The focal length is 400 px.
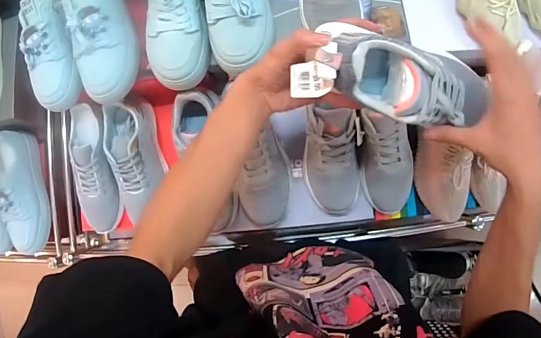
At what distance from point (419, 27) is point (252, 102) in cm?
30.9

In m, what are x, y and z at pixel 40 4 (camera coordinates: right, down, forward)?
(-0.350, -0.249, 0.494)

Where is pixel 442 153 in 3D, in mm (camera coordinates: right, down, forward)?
(283, -23, 611)

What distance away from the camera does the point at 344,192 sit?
2.077 feet

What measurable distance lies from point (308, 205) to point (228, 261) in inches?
7.24

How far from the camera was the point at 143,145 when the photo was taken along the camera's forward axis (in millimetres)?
629

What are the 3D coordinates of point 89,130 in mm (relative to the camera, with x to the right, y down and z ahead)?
(-303, -63, 616)

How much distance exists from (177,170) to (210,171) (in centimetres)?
3.6

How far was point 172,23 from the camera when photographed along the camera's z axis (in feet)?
1.703

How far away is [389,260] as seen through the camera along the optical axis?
0.562 metres

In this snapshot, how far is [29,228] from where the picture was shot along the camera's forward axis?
2.133ft

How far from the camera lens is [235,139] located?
44.1 centimetres

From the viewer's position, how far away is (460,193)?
60.6 cm

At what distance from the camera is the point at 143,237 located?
39.8 cm

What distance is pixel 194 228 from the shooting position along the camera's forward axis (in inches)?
16.92
